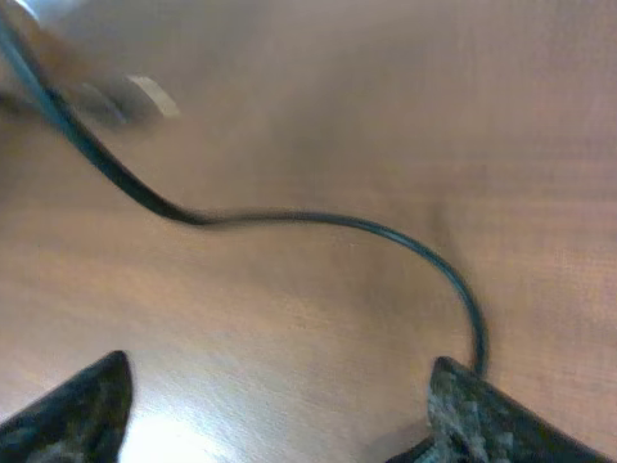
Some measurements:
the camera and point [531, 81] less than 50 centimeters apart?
yes
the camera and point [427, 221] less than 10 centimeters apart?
no
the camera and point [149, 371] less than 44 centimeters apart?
yes
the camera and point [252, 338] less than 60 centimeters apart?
yes
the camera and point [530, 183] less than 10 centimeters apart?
no
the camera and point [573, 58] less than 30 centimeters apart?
yes
